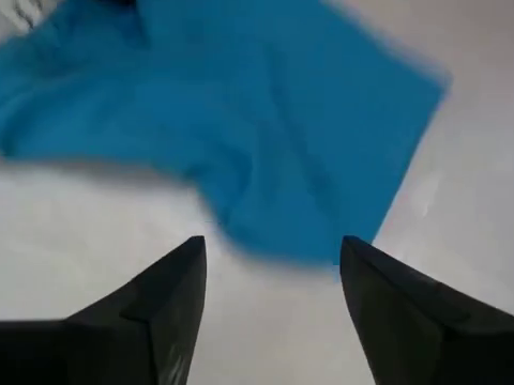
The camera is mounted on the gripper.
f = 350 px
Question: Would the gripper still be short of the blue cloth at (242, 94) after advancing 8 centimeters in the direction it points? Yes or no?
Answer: yes

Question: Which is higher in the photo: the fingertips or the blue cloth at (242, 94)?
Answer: the blue cloth at (242, 94)

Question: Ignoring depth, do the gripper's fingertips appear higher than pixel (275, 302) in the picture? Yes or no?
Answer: yes

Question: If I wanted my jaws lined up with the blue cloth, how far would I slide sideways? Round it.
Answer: 1 centimeter to the left

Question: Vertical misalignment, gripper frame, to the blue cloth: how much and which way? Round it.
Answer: 4 centimeters up

